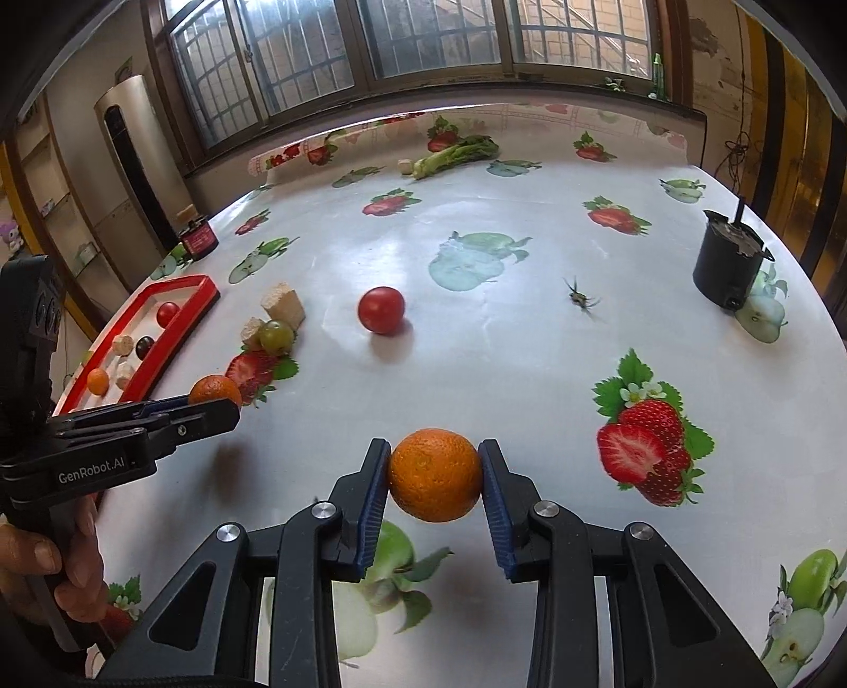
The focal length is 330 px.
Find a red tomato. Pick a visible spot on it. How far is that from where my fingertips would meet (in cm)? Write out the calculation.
Where the fingertips would meet: pixel (434, 454), depth ≈ 12.9 cm
Red tomato: pixel (380, 307), depth ≈ 20.2 cm
Forward = object depth − fingertip depth = 20.2 − 12.9 = 7.3 cm
Right of the fingertips ≈ -3.4 cm
Down from the fingertips ≈ -7.3 cm
Total distance = √(forward² + right² + down²) = √(7.3² + (-3.4)² + (-7.3)²) = 10.9 cm
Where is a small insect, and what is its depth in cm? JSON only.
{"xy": [580, 299], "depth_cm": 21.0}
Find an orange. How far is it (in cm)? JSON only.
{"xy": [433, 469], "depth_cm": 10.1}
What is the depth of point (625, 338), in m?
0.182
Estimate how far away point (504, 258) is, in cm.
25.4
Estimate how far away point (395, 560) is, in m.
0.127
